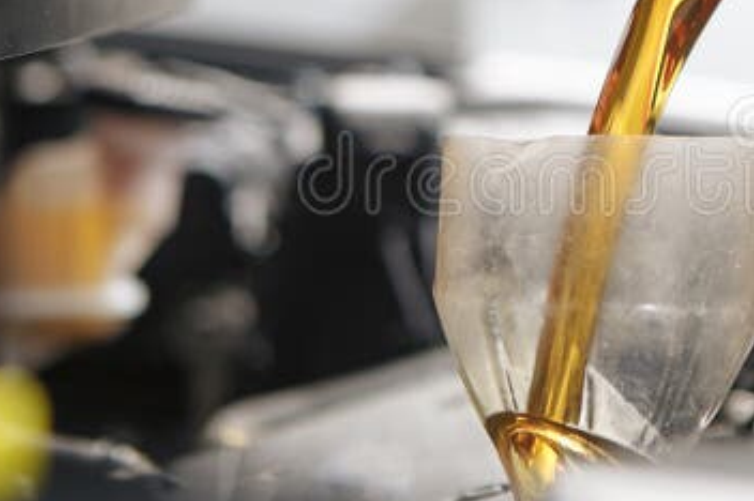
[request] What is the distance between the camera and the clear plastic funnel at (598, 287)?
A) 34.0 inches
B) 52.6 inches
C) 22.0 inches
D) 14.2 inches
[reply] C
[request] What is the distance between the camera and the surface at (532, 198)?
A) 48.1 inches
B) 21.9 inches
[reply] B
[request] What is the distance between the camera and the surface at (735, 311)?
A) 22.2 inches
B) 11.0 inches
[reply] A
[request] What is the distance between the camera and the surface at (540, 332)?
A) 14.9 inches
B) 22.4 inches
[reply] B
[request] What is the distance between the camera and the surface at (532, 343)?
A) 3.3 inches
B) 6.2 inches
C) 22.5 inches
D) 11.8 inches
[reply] C
